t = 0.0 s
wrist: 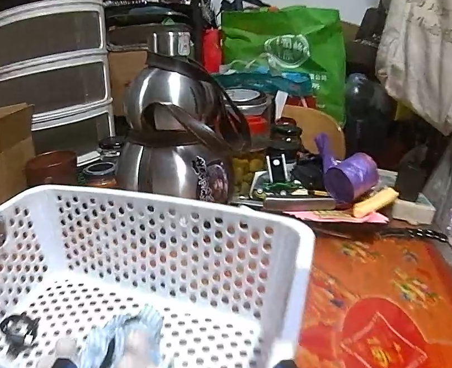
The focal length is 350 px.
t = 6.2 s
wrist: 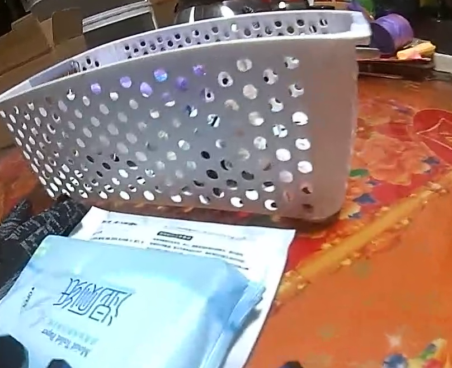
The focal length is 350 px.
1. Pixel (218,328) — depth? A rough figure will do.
122 millimetres
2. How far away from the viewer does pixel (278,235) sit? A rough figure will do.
188 millimetres
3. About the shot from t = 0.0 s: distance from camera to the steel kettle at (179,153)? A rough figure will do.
408 millimetres
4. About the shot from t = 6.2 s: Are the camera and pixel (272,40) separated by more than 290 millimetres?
nope
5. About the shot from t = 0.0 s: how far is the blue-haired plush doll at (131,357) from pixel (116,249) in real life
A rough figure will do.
173 millimetres
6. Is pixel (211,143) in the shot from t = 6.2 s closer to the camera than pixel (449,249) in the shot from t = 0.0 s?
yep
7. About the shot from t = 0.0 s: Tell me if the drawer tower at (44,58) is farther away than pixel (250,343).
yep
